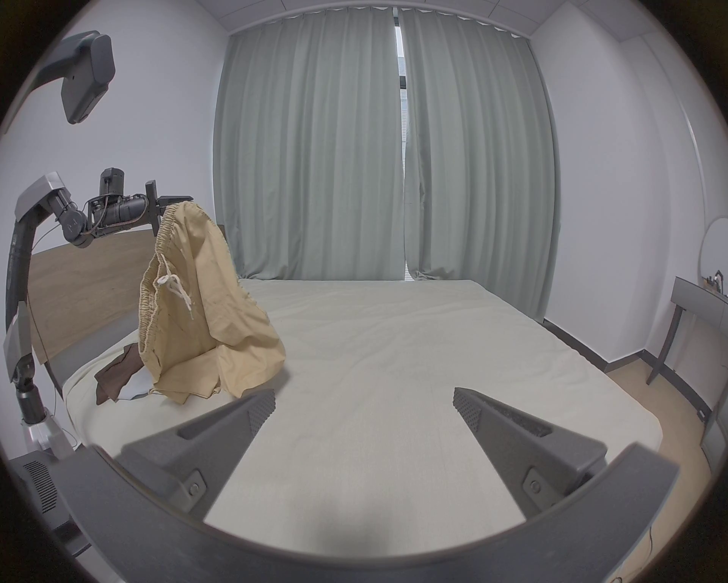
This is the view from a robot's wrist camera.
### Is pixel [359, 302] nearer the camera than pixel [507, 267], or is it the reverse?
pixel [359, 302]

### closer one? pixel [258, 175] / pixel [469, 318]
Pixel [469, 318], I think.

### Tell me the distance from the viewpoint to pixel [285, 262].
It's about 56.9 inches away.

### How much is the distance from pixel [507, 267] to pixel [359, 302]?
About 48.0 inches, straight-line.

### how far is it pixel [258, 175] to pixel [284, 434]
About 64.5 inches, straight-line.

